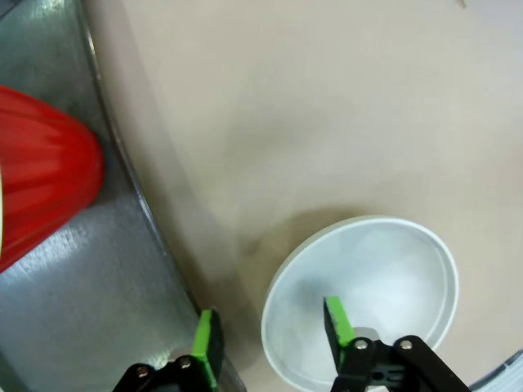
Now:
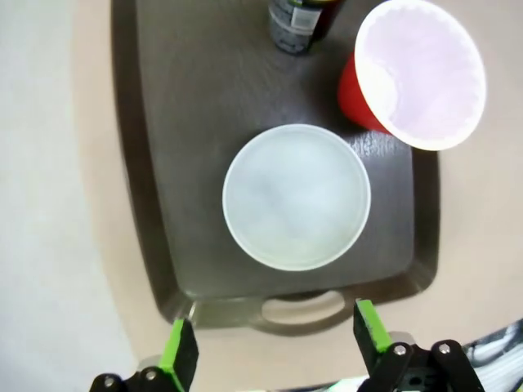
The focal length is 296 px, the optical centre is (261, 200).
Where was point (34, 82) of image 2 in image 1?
out of view
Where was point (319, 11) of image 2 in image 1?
out of view
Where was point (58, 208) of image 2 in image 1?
out of view
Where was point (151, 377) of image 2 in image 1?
on the gripper
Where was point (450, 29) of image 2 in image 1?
out of view
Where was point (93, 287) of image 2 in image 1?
out of view
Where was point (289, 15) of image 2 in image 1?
out of view
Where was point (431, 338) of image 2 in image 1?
out of view
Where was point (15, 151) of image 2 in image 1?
out of view
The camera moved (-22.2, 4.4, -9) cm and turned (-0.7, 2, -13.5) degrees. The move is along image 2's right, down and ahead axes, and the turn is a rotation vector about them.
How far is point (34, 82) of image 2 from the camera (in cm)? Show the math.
Match in image 1: out of view, so can't triangulate
Depth by eye: about 24.3 cm
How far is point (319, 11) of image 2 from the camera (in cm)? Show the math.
Match in image 1: out of view, so can't triangulate
Depth by eye: about 14.8 cm
